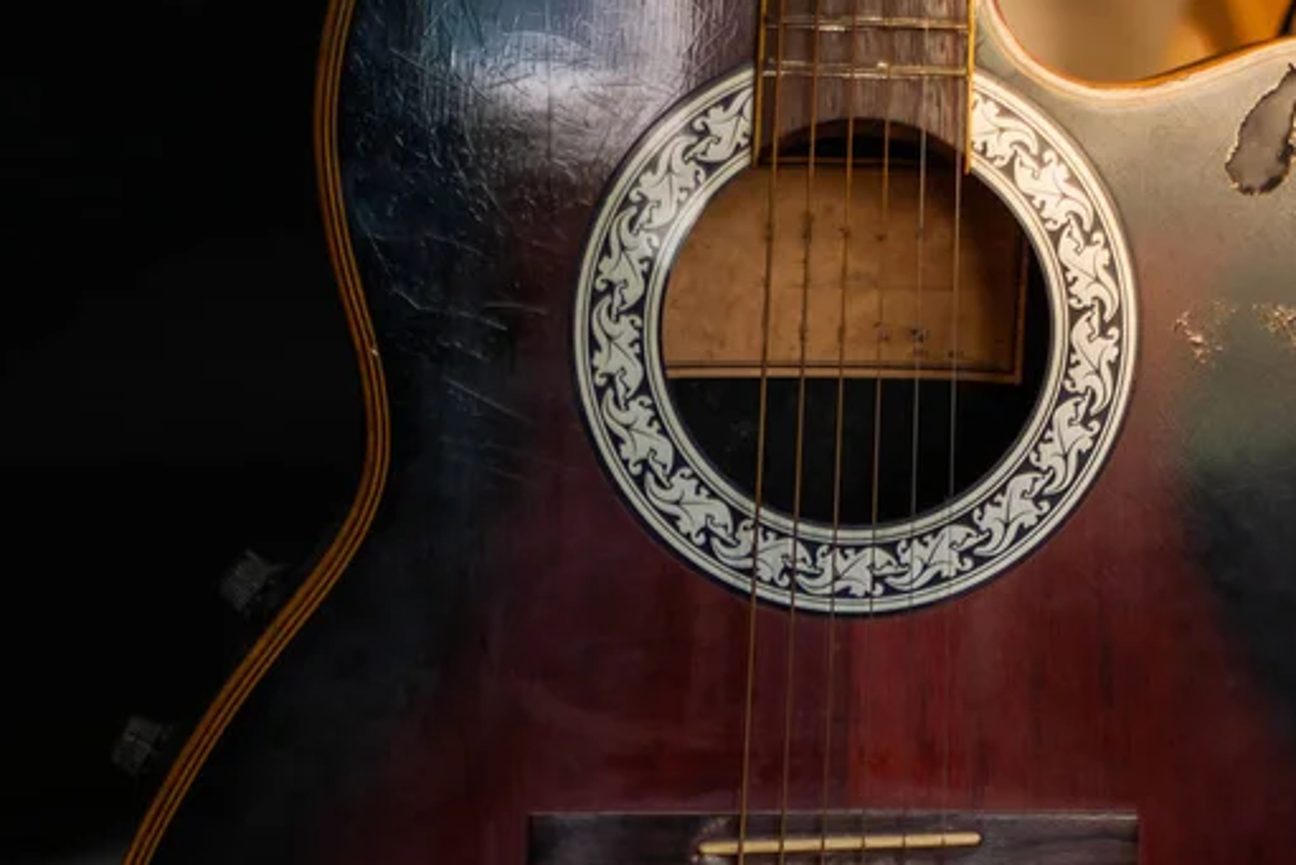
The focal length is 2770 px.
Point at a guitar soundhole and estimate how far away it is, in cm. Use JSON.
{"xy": [891, 318], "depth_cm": 79.2}
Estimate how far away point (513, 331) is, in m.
0.704
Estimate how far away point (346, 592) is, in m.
0.693
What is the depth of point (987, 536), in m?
0.722
